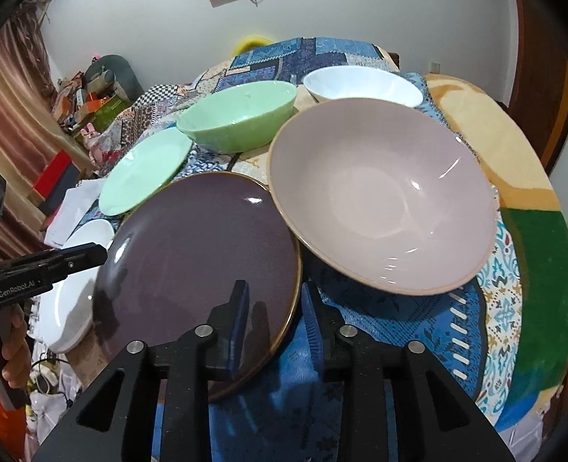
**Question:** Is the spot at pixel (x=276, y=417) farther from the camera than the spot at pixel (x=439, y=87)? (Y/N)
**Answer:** N

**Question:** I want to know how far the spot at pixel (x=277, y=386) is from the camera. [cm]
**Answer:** 10.3 cm

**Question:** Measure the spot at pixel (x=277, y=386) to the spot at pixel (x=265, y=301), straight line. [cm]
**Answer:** 5.1 cm

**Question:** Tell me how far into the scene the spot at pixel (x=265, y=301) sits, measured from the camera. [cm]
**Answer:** 12.7 cm

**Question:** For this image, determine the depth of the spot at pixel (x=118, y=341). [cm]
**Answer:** 12.6 cm

